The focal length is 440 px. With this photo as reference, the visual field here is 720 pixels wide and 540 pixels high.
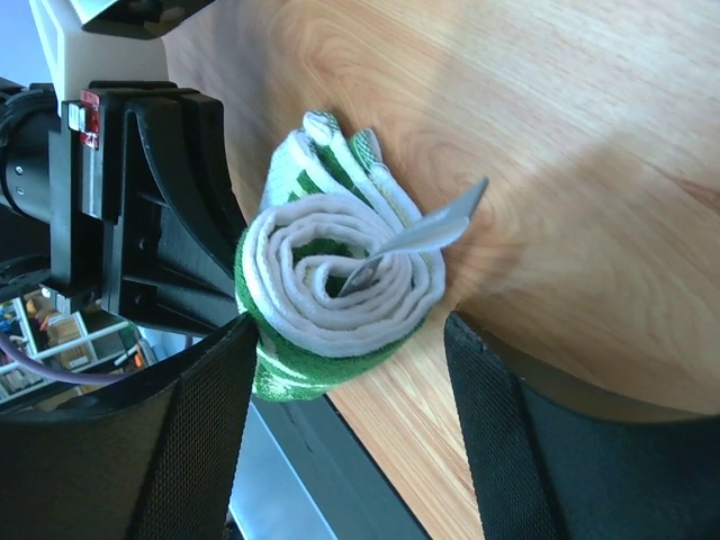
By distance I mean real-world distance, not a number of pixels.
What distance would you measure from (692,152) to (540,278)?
1.79 inches

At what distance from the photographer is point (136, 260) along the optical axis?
0.617 ft

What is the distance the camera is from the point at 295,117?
0.19 meters

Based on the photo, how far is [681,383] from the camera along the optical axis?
0.10 metres

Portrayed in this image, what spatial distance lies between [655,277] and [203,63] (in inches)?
9.68

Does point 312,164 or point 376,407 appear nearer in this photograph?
point 312,164

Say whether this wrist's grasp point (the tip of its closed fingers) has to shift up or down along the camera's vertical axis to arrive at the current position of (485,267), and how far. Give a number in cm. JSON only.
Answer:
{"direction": "up", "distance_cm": 2.1}

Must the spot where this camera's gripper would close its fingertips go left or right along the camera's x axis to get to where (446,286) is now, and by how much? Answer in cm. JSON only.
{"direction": "right", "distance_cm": 3.2}

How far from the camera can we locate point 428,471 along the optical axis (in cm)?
19.4

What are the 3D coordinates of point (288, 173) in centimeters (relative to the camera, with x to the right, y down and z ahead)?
(-2.5, -3.5, 16.2)

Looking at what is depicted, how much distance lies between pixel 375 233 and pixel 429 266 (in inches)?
0.81

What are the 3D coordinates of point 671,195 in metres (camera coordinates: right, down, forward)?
(0.064, -0.015, 0.087)

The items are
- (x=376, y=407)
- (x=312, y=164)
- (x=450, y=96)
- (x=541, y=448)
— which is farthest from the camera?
(x=376, y=407)

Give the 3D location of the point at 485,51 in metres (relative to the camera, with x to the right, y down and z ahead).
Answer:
(0.033, -0.055, 0.109)

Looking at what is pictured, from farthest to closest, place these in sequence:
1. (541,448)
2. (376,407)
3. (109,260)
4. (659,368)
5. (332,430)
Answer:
(332,430)
(376,407)
(109,260)
(659,368)
(541,448)

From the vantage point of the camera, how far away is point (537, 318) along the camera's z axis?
12.2 centimetres

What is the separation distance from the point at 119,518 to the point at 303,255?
86 millimetres

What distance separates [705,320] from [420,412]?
0.12 m

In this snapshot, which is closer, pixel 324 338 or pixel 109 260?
pixel 324 338

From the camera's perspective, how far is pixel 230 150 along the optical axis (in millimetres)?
255

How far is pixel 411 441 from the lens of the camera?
0.20 meters

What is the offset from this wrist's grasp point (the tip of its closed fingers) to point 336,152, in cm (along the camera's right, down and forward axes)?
(-0.5, -6.1, 0.6)

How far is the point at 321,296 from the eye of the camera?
0.13m

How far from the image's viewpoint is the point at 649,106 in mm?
85

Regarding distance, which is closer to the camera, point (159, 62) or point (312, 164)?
point (312, 164)

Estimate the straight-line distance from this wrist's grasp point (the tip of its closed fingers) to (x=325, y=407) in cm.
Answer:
12.8

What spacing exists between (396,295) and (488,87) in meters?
0.06
